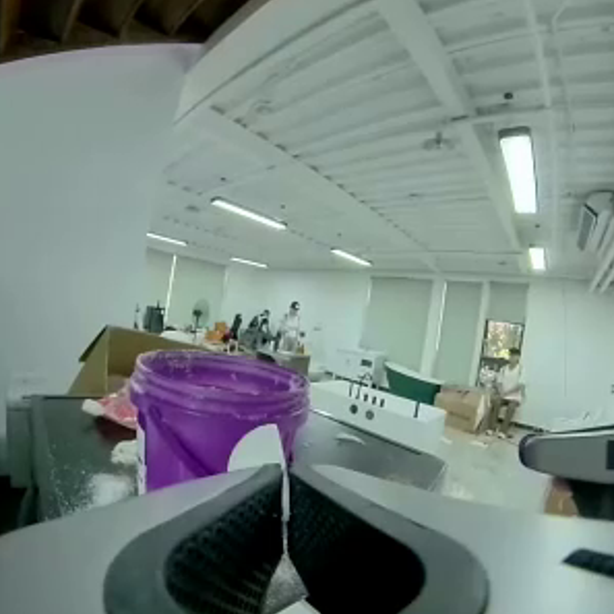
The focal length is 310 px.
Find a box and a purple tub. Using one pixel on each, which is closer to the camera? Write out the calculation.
Box: pixel (110, 356), depth ≈ 94.7 cm
Purple tub: pixel (199, 400), depth ≈ 21.3 cm
Comparison: 21.3 < 94.7
Closer: purple tub
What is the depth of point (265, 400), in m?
0.227
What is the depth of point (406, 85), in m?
1.676
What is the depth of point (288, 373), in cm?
33.3
